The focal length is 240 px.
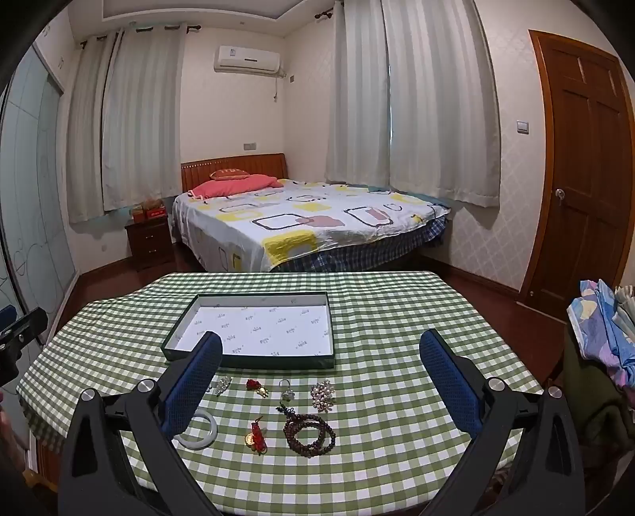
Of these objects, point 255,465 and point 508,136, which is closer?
point 255,465

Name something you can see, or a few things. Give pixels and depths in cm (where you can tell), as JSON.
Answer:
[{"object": "wooden door", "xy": [587, 158]}, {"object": "red tassel charm", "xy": [257, 434], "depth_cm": 26.4}, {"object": "pale jade bangle", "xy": [200, 432]}, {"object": "brown bead bracelet", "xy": [310, 433]}, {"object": "red-and-gold charm", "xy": [256, 387], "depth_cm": 35.0}, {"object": "pearl brooch", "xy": [322, 392], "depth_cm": 34.6}]

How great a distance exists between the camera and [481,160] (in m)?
1.24

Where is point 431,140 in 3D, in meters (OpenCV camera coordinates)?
(0.806, -0.910, 1.462)

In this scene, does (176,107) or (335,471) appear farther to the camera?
(176,107)

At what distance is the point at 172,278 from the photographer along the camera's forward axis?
0.75 metres

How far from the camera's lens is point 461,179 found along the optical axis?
1438mm

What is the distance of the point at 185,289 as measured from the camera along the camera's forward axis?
0.69 metres

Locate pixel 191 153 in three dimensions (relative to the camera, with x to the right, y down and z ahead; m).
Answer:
(-1.450, -1.276, 2.263)

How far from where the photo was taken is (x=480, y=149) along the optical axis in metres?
1.21

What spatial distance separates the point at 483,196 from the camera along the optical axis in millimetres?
1319

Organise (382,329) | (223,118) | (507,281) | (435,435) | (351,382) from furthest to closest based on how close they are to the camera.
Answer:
(223,118), (507,281), (382,329), (351,382), (435,435)

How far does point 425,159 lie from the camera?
1.56 meters

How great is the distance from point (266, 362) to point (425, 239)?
1.42 metres

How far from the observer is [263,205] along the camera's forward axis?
4.729 feet

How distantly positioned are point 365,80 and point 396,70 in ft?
1.13

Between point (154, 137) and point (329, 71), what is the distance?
1996mm

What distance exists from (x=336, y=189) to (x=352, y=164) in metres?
0.32
